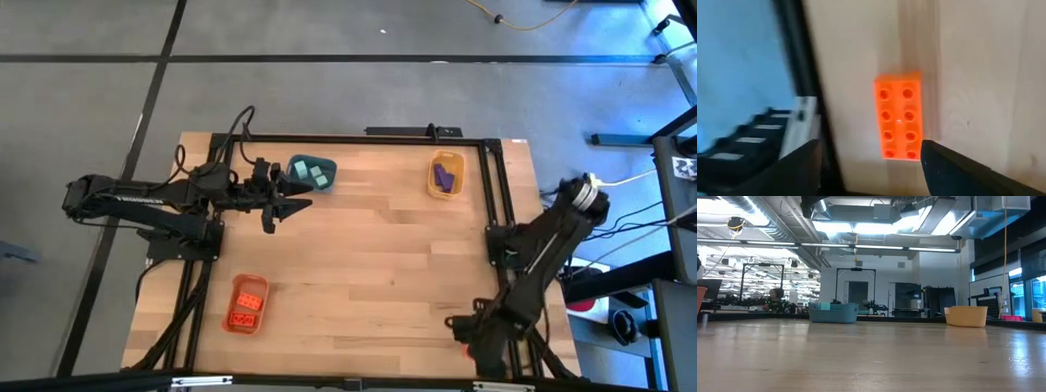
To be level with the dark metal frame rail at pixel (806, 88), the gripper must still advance 11 centimetres.
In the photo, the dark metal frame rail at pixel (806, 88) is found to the left of the gripper.
